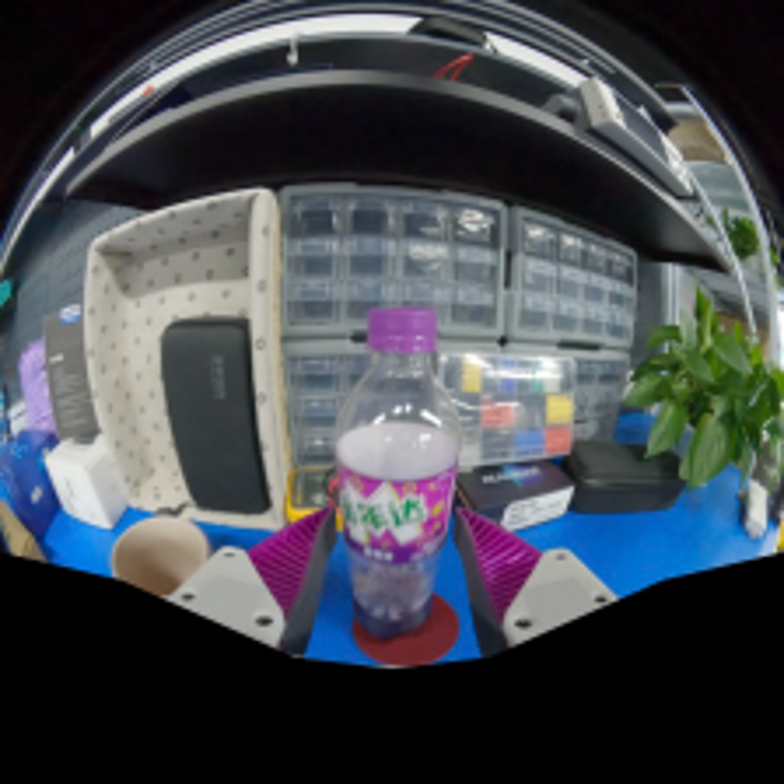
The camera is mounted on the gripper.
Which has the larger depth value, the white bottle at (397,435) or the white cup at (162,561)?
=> the white cup
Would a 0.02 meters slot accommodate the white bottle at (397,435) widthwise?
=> nope
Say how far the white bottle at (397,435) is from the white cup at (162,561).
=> approx. 0.248 meters
